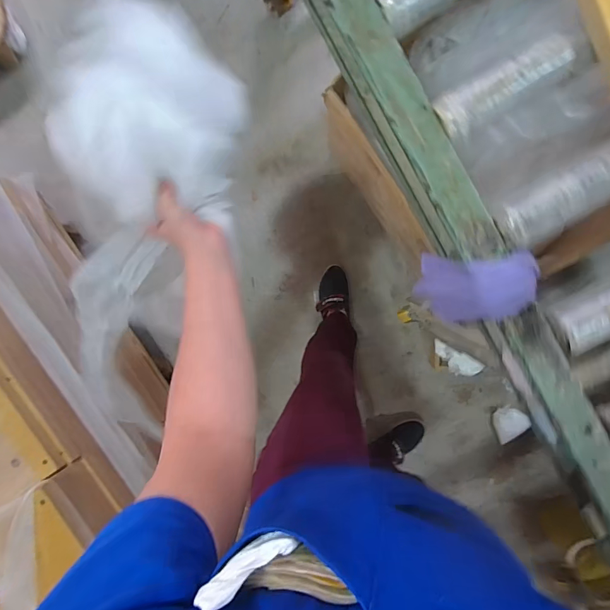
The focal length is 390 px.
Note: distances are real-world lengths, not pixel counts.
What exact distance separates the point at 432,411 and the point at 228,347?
1033 mm

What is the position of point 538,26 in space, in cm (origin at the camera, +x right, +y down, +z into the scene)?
(47.2, -56.1, 77.7)

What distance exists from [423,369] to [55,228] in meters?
1.194

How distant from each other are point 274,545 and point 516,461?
1356 mm

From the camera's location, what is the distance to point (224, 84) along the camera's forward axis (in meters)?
0.418

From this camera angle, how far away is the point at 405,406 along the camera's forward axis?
1.245 meters

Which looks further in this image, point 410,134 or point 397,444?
point 397,444

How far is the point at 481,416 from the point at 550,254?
624 millimetres

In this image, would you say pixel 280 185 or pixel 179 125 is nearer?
pixel 179 125

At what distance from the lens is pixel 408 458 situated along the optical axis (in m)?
1.221

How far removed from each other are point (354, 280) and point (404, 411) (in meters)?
0.456

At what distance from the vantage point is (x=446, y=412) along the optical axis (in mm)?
1244

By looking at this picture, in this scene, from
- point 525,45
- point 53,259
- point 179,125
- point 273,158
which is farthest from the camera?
point 273,158

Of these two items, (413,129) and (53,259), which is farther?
(53,259)

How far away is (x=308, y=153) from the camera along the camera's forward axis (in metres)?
1.213

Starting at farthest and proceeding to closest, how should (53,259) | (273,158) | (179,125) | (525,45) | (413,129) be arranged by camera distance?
(273,158) > (53,259) > (525,45) > (413,129) > (179,125)

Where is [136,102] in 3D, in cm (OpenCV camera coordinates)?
(-17.3, -20.8, 39.6)

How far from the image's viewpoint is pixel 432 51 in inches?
33.75

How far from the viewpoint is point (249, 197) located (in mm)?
1224

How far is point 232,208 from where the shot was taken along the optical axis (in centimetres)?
48.8

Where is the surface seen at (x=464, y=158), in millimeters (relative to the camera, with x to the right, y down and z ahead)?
(345, -318, 834)

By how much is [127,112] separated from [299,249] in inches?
32.30

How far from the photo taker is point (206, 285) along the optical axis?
42.2 centimetres
